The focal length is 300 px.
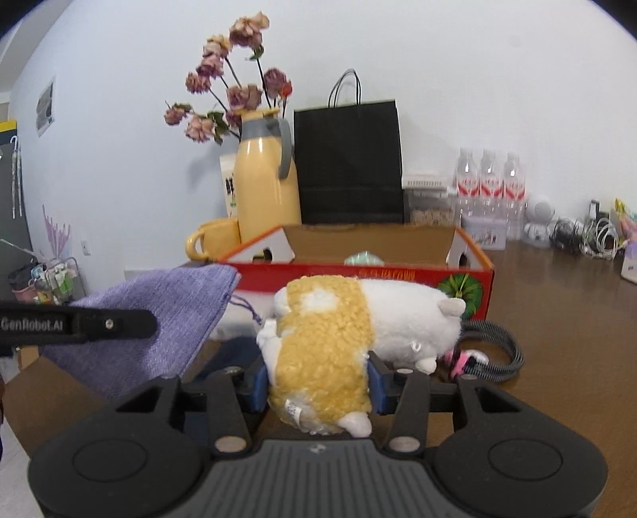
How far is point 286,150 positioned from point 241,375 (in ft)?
1.690

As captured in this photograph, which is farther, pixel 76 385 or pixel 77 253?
pixel 77 253

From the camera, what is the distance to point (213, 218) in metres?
0.936

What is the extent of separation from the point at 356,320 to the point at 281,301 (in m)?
0.042

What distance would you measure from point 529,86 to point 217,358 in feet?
2.955

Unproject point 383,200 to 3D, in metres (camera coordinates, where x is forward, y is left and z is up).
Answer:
(0.639, -0.146, 0.196)

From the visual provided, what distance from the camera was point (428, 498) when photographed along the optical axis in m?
0.040

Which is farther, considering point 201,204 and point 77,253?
point 77,253

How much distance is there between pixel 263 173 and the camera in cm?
55.6

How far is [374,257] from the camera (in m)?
0.378

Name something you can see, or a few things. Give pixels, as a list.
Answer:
- grey braided cable (497,346)

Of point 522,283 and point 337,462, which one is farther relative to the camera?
point 522,283

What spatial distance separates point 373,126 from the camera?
583 mm

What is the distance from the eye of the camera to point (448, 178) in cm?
67.3

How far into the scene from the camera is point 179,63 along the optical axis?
0.741 meters

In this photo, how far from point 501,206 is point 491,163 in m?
0.111

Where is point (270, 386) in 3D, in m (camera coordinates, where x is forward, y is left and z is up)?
(0.115, 0.020, -0.040)

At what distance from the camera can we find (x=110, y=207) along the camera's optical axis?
1.089m
